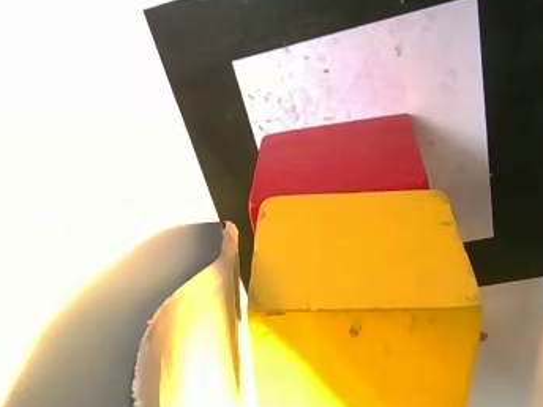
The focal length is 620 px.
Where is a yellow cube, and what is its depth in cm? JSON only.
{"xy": [362, 319], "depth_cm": 10.8}
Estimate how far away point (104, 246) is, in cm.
20.3
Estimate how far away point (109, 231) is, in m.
0.198
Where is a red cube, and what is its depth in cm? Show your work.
Position in the image: (338, 163)
Opposite edges: (253, 181), (418, 146)
Size in the image = sqrt((418 - 253)^2 + (181 - 146)^2) = 169 px
True size: about 4.1 cm
Depth = focal length * true size / size in the image = 620 * 4.1 / 169 = 15.0 cm
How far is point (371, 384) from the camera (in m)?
0.115
